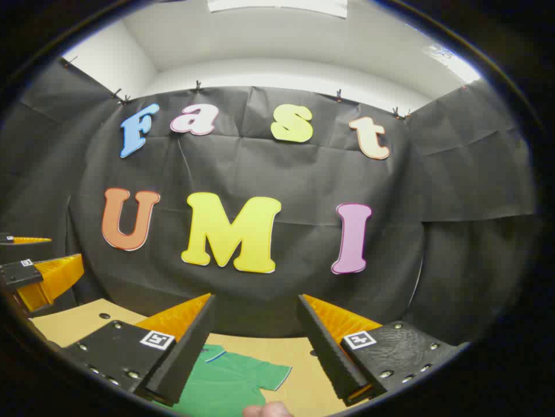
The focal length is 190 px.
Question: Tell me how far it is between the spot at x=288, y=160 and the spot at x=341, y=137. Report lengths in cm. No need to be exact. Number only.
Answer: 34

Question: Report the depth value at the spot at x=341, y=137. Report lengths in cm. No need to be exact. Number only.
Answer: 84

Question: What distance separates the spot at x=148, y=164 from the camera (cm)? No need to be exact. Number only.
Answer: 66

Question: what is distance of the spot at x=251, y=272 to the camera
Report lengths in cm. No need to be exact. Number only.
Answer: 62

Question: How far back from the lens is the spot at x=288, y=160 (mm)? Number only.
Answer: 764

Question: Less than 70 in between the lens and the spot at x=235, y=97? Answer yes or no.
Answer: yes

